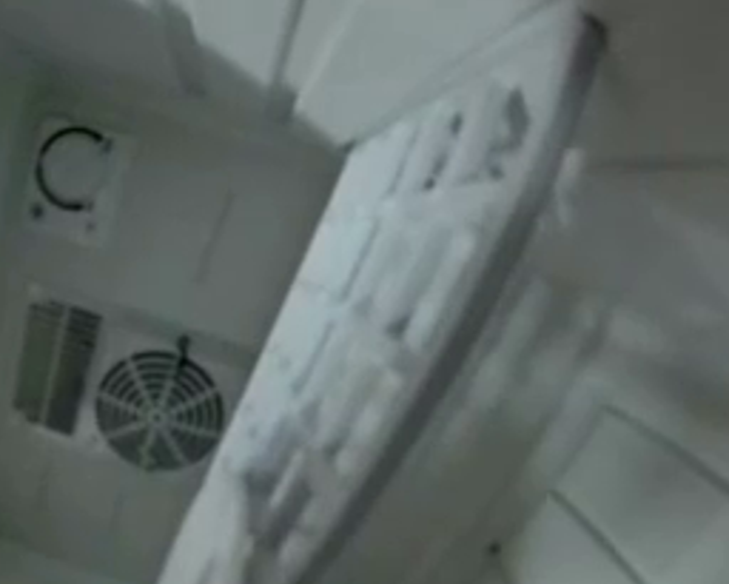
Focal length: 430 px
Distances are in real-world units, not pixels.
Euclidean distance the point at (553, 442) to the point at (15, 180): 37.2 cm
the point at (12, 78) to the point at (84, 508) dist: 27.3 cm
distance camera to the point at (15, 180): 19.0 cm
